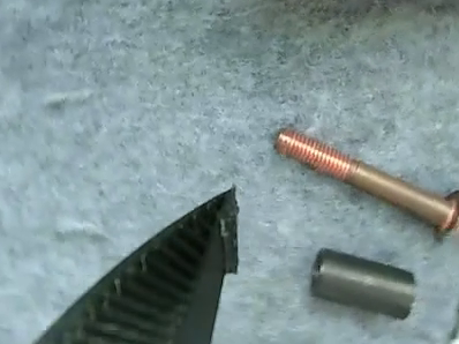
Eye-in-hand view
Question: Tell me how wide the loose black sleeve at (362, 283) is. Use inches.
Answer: approx. 0.7 inches

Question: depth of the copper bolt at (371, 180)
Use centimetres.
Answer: approx. 18.1 centimetres

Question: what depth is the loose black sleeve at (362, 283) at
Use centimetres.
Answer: approx. 17.8 centimetres

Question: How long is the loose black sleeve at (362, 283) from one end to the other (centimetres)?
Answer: approx. 3.6 centimetres

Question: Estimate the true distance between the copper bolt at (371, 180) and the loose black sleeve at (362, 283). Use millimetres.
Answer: approx. 35 millimetres

